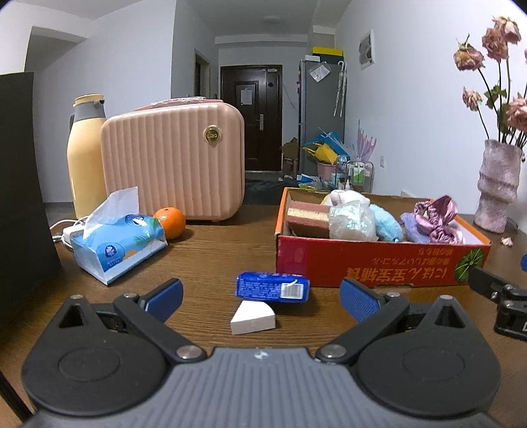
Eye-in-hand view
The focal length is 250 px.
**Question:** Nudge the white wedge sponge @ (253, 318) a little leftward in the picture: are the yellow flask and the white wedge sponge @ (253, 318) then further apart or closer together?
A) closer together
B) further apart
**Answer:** A

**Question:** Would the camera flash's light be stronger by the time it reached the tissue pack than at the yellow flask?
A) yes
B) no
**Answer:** A

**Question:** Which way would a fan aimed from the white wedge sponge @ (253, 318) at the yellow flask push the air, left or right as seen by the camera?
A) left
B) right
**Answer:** A

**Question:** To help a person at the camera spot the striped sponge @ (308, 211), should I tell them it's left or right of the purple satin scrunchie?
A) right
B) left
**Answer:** B

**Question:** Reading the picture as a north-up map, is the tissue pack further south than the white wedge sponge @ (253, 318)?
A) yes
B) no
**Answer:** B

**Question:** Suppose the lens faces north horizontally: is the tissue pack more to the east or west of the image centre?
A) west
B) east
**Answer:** A

